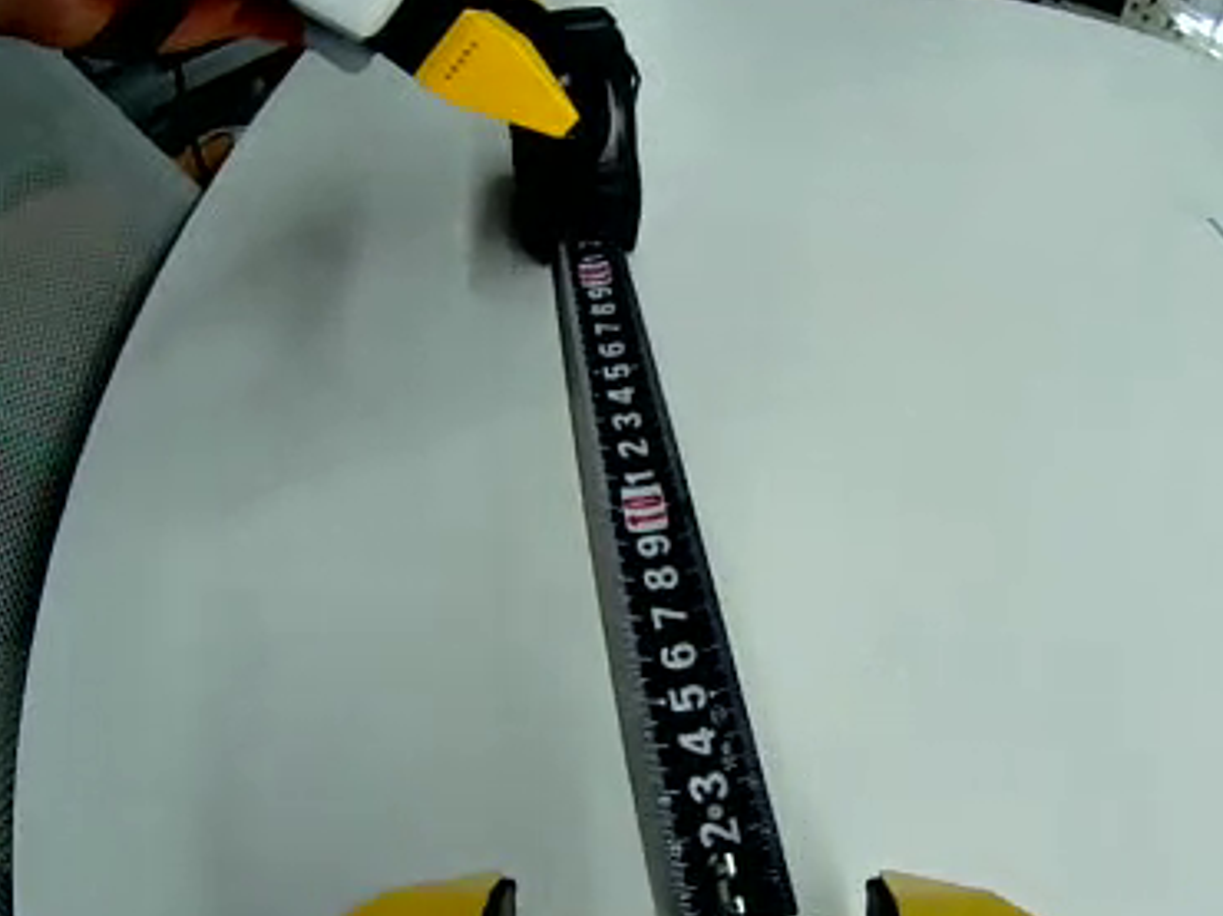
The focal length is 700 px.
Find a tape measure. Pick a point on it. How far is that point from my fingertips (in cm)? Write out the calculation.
Where the fingertips would meet: at (692, 874), depth ≈ 12.5 cm
Tape measure: at (699, 782), depth ≈ 13.9 cm
Ahead = object depth - fingertip depth = 13.9 - 12.5 = 1.4 cm
Right of the fingertips ≈ 0.2 cm
Down from the fingertips ≈ -1.5 cm
Straight-line distance = √(ahead² + right² + down²) = √(1.4² + 0.2² + (-1.5)²) = 2.1 cm
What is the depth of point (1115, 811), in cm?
14.3
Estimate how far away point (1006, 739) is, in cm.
15.5
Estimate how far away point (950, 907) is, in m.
0.087
